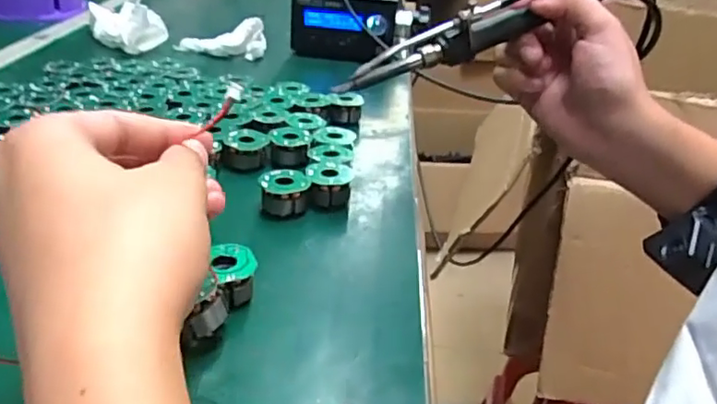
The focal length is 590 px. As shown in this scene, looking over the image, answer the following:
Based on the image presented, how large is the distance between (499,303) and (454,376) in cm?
21.4

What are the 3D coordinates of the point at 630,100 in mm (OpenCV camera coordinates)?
(148, -55, 324)

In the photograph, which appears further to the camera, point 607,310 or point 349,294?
point 607,310

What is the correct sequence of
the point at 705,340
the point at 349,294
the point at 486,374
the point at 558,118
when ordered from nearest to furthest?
the point at 705,340
the point at 349,294
the point at 558,118
the point at 486,374

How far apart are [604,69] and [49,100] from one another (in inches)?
15.93

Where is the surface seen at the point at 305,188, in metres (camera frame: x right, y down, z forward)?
(-0.033, -0.008, 0.371)

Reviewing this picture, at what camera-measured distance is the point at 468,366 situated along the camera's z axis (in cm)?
143.1

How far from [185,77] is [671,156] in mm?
399

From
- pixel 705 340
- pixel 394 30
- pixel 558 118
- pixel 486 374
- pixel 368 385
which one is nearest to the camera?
pixel 705 340

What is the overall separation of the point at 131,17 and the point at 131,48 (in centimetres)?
3.2

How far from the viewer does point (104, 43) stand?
2.224 feet

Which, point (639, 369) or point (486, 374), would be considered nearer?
point (639, 369)

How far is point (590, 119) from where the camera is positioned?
33.5cm

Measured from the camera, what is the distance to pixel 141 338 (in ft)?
0.417

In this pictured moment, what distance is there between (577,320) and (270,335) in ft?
1.222

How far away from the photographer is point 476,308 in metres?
1.477

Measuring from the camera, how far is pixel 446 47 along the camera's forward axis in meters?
0.341

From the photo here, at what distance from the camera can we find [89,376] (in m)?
0.119

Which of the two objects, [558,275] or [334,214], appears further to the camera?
[558,275]

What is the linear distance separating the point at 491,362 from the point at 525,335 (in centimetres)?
75.9

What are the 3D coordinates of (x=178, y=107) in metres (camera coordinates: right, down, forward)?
(-0.144, -0.075, 0.471)

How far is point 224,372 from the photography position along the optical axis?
0.260 metres

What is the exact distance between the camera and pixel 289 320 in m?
0.295
